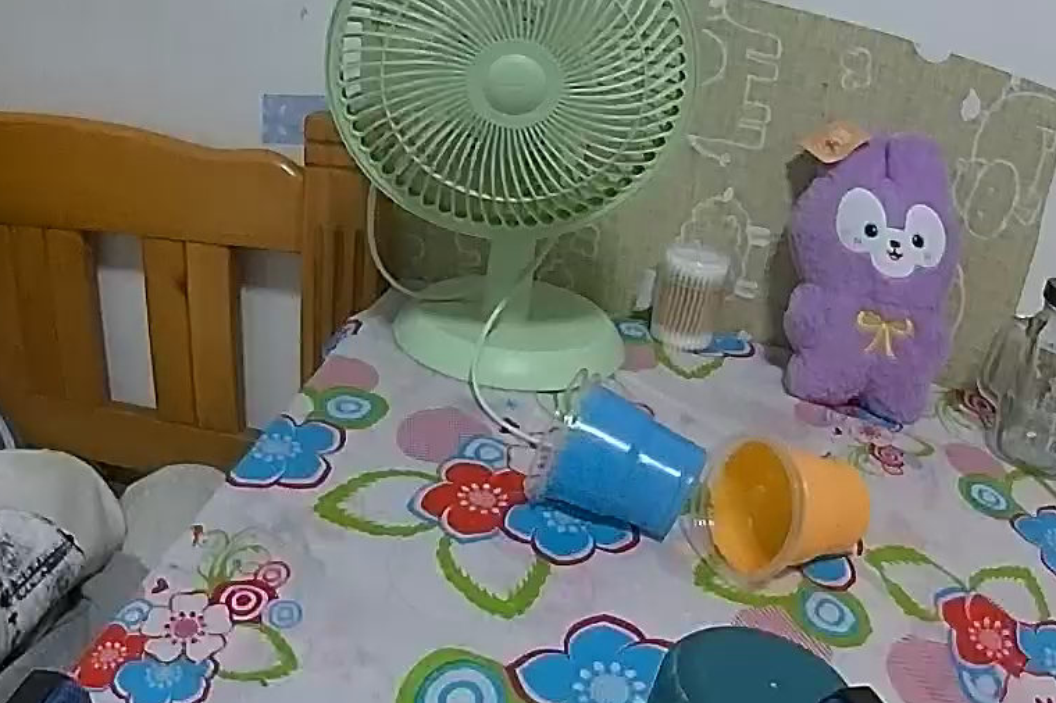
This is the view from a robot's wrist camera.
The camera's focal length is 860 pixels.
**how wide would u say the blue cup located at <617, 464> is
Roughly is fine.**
7 centimetres

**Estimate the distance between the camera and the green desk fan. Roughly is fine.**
43 centimetres

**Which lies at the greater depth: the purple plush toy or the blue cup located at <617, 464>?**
The purple plush toy

